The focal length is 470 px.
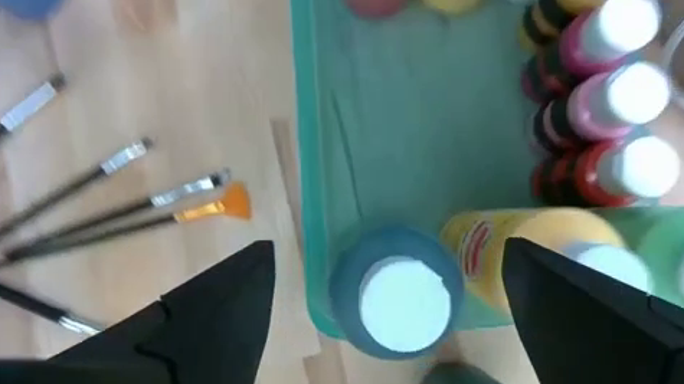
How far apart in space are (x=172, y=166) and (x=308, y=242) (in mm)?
104

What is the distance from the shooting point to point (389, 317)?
0.14 m

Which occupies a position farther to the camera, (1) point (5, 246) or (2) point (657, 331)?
(1) point (5, 246)

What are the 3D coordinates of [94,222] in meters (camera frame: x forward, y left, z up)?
(0.309, 0.162, -0.020)

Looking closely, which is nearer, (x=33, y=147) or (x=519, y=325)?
(x=519, y=325)

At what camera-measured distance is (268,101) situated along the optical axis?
12.24 inches

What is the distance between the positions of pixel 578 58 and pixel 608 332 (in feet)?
0.66

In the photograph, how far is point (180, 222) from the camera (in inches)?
12.17

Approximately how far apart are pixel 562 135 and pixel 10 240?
1.153 feet

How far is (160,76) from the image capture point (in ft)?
1.03

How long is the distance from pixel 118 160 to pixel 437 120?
0.21 meters

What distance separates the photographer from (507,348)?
299mm

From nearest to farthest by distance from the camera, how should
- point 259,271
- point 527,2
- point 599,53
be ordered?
point 259,271 → point 599,53 → point 527,2

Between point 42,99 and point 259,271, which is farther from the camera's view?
point 42,99

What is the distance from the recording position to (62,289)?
1.016ft

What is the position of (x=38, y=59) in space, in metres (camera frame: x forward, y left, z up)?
(0.316, 0.205, 0.090)

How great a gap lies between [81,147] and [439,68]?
244mm

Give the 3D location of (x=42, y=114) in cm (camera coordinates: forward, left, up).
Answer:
(31.5, 20.0, 5.2)

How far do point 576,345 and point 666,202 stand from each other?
0.930 feet

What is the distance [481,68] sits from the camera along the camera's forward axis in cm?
30.6

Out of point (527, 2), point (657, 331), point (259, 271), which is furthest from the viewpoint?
point (527, 2)

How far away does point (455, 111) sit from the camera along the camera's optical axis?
0.31 metres

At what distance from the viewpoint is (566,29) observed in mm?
237
